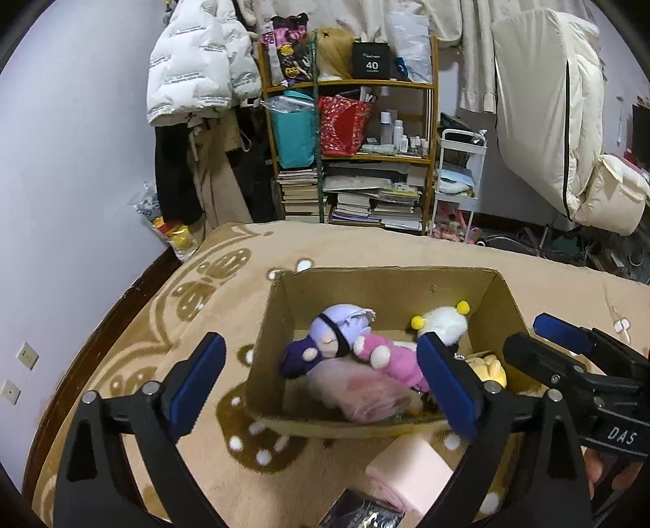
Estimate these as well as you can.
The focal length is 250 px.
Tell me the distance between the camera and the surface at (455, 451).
~184 millimetres

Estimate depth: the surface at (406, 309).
~275 millimetres

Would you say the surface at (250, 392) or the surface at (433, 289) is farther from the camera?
the surface at (433, 289)

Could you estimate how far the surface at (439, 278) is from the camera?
~242 millimetres

